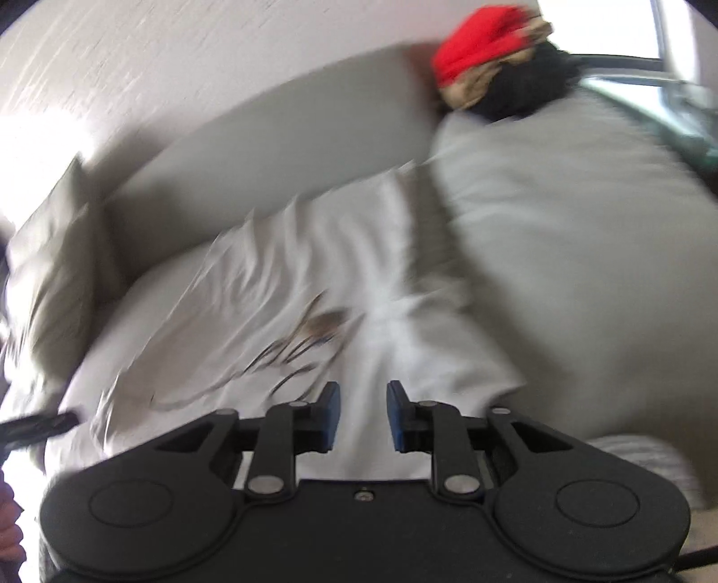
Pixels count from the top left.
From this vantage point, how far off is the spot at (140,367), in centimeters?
40 centimeters
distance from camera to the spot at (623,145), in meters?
0.25 meters
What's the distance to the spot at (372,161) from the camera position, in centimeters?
58 centimeters
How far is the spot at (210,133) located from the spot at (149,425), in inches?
24 inches
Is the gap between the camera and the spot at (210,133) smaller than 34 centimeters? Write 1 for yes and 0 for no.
0
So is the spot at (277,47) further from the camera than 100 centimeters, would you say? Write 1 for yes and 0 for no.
0
